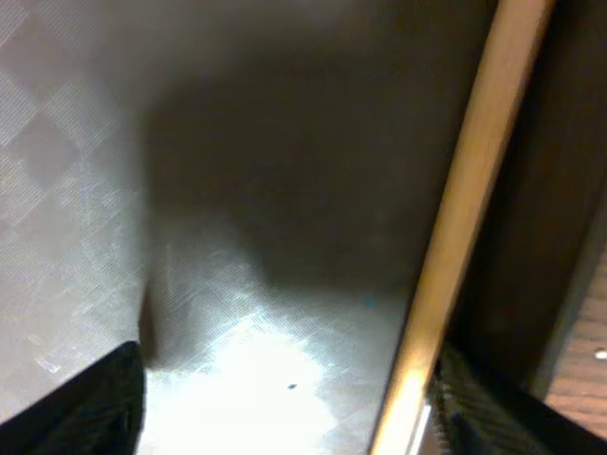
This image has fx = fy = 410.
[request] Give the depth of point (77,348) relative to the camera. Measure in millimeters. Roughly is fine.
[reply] 99
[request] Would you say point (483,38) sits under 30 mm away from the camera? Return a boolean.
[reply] false
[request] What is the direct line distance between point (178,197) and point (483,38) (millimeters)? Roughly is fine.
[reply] 68
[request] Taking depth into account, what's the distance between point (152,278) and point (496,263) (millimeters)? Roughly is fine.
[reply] 77
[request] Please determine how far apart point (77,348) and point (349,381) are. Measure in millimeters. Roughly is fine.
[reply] 69
